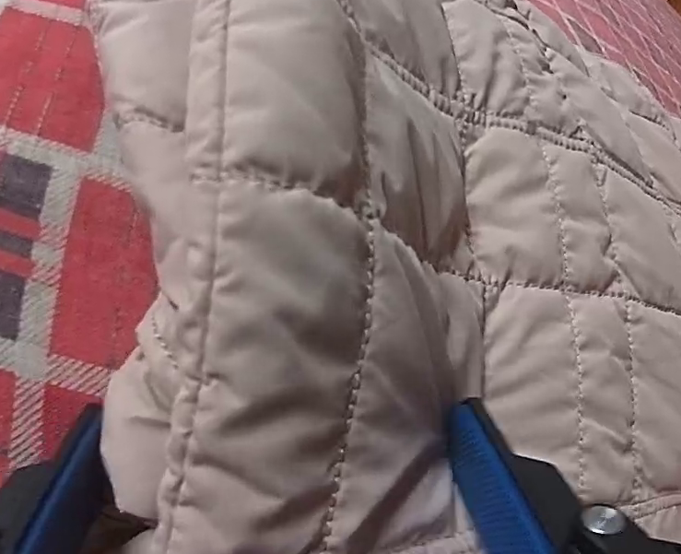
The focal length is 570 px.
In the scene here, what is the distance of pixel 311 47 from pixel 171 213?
40 mm

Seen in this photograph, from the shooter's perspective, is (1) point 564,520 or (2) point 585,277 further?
(2) point 585,277

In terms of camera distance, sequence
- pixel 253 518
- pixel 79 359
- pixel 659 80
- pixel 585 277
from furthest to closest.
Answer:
pixel 659 80
pixel 585 277
pixel 79 359
pixel 253 518

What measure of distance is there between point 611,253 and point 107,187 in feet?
0.49

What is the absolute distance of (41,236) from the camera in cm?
12.6

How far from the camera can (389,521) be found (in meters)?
0.09

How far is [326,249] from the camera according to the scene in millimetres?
92

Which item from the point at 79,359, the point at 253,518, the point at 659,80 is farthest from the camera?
the point at 659,80

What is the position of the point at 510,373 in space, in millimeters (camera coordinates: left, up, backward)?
(-41, -23, -132)

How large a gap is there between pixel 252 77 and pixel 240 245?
0.03 meters

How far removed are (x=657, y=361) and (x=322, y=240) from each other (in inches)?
5.03

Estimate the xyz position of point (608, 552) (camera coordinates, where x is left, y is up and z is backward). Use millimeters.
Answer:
(-41, -41, -71)

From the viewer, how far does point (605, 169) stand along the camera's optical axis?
0.18 metres

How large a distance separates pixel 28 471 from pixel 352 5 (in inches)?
4.99

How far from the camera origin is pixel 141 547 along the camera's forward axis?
8.7 centimetres

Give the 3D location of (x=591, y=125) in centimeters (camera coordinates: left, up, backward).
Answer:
(-9.3, 5.4, -18.8)

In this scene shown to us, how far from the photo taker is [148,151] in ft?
0.34

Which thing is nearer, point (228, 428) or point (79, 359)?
point (228, 428)

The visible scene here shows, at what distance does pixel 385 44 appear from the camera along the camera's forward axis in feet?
0.45

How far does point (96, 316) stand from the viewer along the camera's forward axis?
0.414ft

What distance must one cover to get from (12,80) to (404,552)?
155 mm

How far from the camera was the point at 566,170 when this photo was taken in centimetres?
16.6
